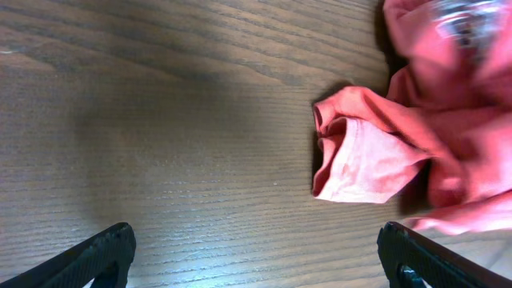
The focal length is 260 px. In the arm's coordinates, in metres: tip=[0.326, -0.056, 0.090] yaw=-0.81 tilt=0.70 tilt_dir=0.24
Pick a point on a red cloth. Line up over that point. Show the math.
Red cloth: pixel (440, 121)
Spot straight below the gripper: (202, 208)
Error right in the image ≈ 0.205 m
Error up in the image ≈ 0.075 m
Image right, in the arm's axes = (cos(yaw), sin(yaw)) = (cos(-0.81), sin(-0.81)) = (0.689, -0.724)
Image up, in the arm's axes = (-sin(yaw), cos(yaw)) = (0.724, 0.689)
Move = error right · image right + error up · image up = 0.205 · (0.689, -0.724) + 0.075 · (0.724, 0.689) = (0.196, -0.097) m
Goal = tip + move = (0.326, -0.056) + (0.196, -0.097) = (0.522, -0.153) m
Length of the move = √(0.196² + (-0.097)²) = 0.219 m
Lined up already (within 0.02 m)? 0.219 ≥ 0.02, so no
